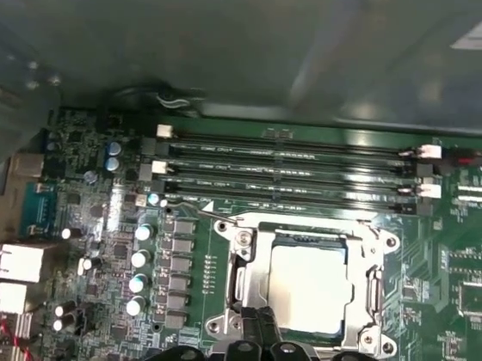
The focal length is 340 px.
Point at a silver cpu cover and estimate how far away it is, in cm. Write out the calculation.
Position in the image: (314, 268)
Endpoints: (228, 276), (382, 290)
Apparent size = √((382 − 228)² + (290 − 276)²) = 155 px
True size ≈ 8.5 cm
Depth = focal length × true size / apparent size = 340 × 8.5 / 155 = 18.6 cm
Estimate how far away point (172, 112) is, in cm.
20.2
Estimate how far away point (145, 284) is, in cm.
19.9
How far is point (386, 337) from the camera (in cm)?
18.6
